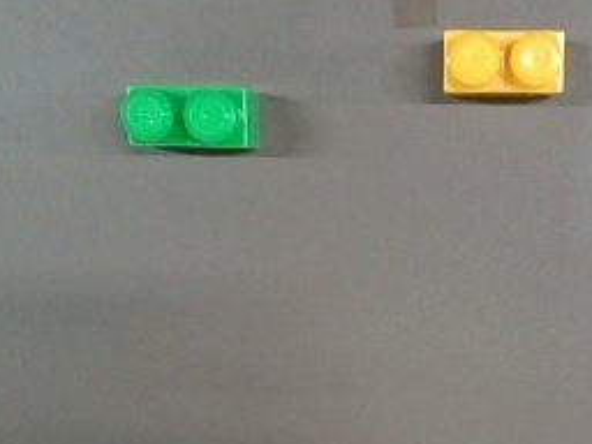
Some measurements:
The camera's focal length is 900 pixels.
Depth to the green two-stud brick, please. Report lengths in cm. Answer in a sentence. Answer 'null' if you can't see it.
The scene depth at the green two-stud brick is 48.4cm.

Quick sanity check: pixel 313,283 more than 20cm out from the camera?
Yes

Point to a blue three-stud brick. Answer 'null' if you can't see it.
null

